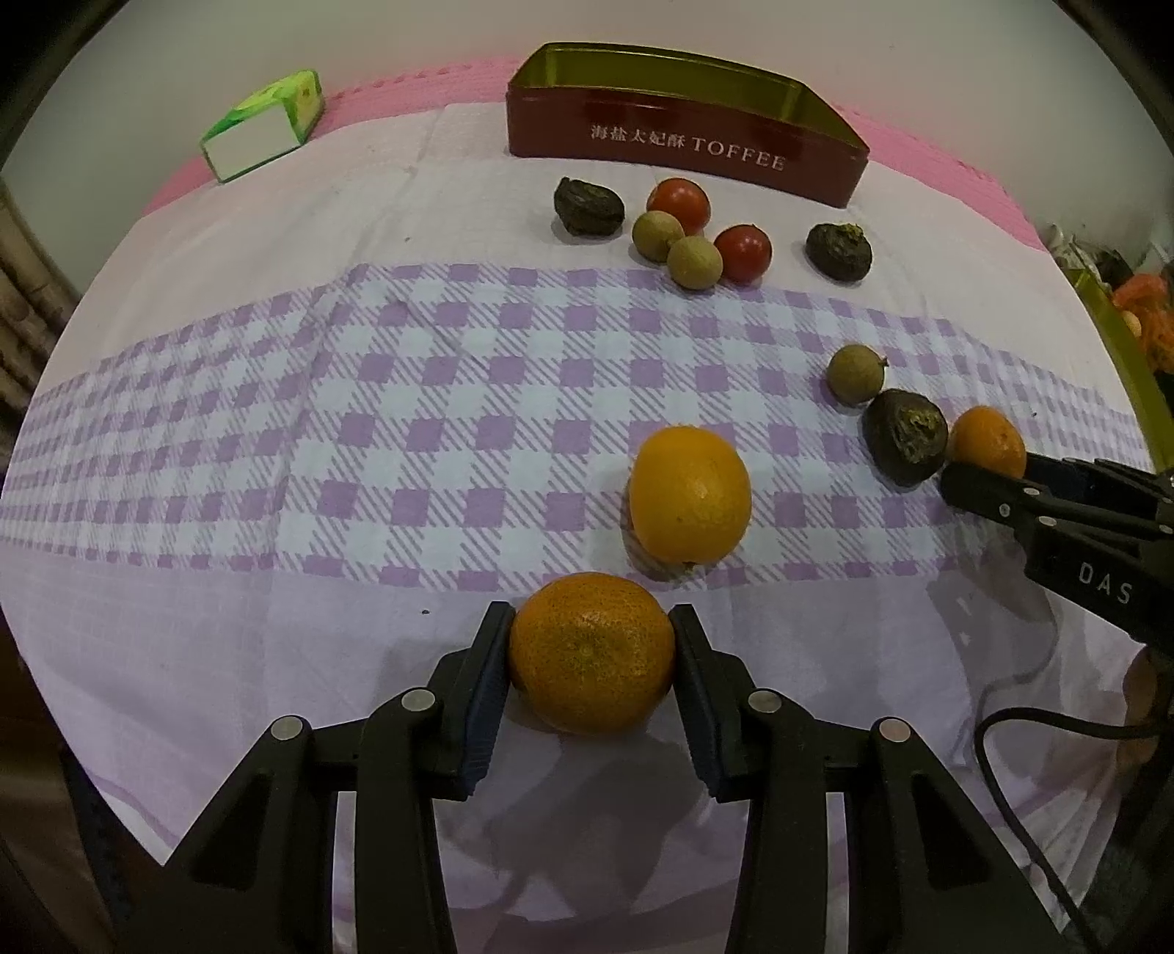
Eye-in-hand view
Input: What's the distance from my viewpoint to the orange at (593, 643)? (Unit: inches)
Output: Depth: 3.7 inches.
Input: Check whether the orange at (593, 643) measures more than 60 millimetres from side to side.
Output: no
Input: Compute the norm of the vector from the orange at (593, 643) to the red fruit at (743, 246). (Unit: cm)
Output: Just about 16.8 centimetres.
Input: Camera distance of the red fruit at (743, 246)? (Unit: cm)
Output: 16.4 centimetres.
